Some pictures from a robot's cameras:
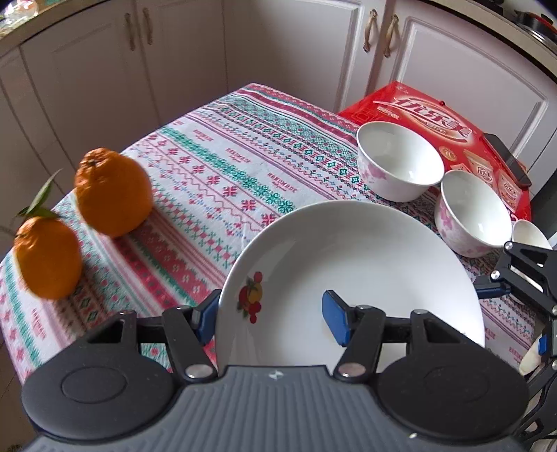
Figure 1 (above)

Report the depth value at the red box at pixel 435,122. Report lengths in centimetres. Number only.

42.9

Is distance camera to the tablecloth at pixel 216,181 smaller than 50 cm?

Yes.

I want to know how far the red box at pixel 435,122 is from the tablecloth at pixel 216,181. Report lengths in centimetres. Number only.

45.9

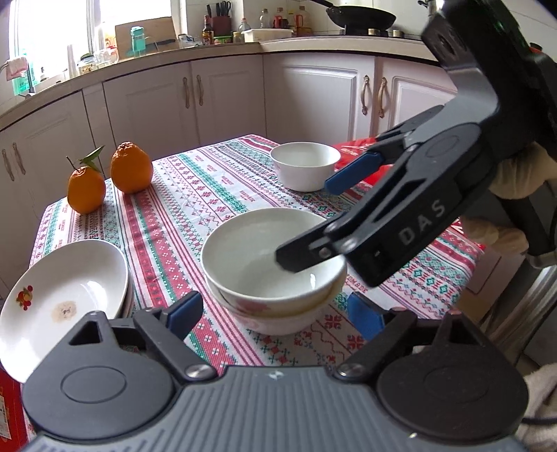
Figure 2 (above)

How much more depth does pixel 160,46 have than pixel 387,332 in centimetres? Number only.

95.4

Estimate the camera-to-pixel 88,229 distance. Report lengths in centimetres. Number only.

33.4

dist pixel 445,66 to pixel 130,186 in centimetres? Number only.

46.3

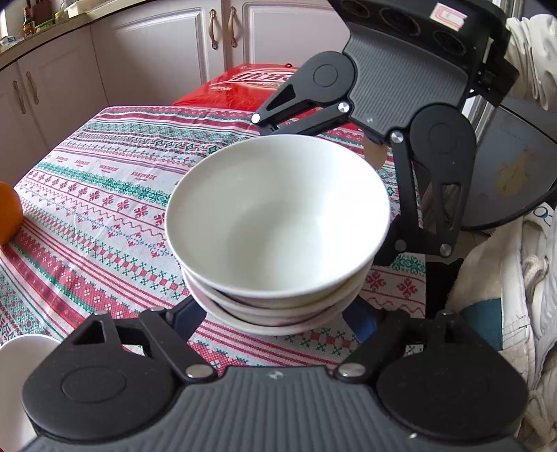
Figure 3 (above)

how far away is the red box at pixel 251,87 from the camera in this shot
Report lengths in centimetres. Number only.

46.6

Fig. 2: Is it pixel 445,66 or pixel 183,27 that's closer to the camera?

pixel 445,66

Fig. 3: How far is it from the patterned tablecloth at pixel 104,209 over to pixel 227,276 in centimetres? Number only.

19.7

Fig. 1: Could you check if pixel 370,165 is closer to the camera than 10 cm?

No.

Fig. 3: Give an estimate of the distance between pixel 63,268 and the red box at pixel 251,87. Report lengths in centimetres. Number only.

46.0

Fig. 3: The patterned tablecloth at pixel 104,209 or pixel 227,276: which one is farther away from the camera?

patterned tablecloth at pixel 104,209

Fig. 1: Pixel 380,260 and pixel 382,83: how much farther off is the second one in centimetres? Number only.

48.5

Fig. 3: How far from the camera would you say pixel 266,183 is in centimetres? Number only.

16.6

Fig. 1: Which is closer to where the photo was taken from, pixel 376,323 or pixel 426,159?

pixel 376,323

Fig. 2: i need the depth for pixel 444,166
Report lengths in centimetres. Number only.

7.9

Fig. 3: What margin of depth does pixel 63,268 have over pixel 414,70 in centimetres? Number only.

7.5

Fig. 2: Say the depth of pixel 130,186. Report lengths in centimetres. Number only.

39.9

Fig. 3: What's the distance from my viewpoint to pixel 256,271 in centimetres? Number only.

14.4

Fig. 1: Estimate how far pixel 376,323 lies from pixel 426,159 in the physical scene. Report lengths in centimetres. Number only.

26.9

